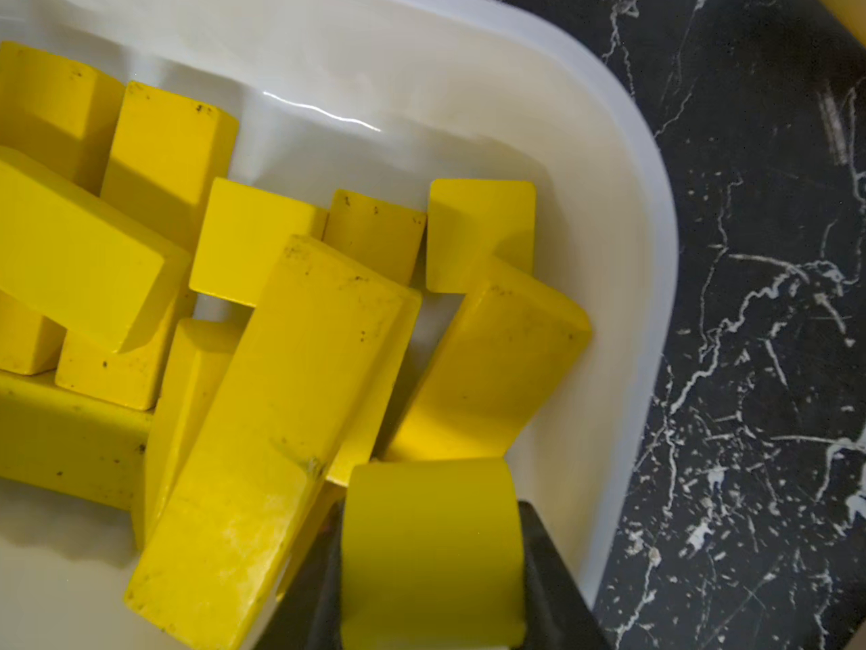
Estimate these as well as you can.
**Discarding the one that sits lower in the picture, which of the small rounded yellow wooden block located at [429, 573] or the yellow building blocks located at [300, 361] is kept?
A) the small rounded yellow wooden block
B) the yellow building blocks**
B) the yellow building blocks

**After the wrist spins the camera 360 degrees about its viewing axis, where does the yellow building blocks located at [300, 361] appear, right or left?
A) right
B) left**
B) left

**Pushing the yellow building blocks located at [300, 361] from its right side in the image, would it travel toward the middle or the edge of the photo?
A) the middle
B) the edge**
B) the edge

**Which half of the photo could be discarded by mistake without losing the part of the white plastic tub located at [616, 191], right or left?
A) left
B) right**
A) left

